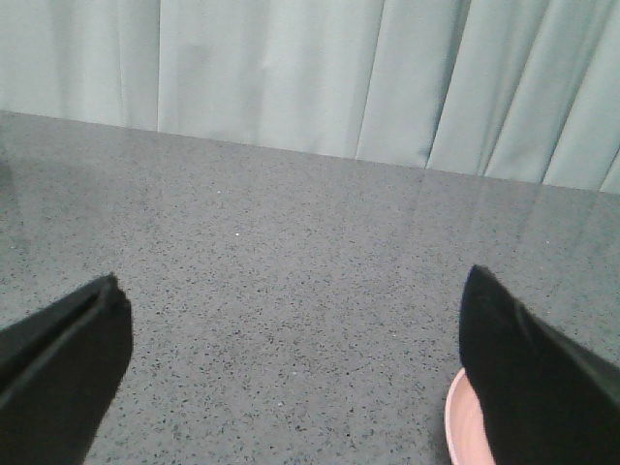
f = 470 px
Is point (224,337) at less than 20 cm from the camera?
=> No
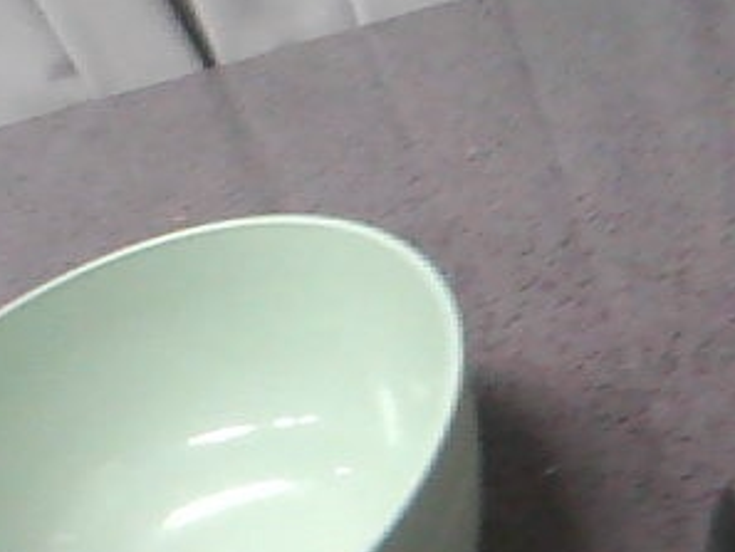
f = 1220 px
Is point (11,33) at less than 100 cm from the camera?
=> Yes
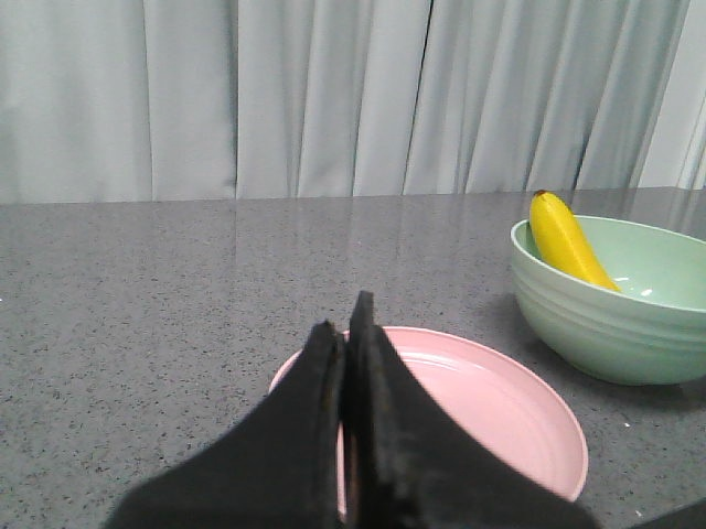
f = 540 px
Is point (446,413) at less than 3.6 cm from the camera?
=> No
